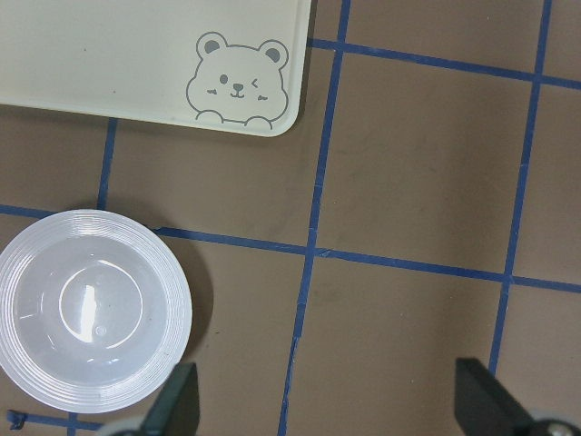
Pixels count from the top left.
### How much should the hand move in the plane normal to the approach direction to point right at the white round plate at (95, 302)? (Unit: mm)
Left by 240 mm / down by 68 mm.

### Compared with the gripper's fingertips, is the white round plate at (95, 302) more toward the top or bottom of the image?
Top.

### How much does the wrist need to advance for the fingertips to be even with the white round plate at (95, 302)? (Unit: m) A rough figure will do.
0.32 m.

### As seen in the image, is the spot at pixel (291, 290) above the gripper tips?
Yes.

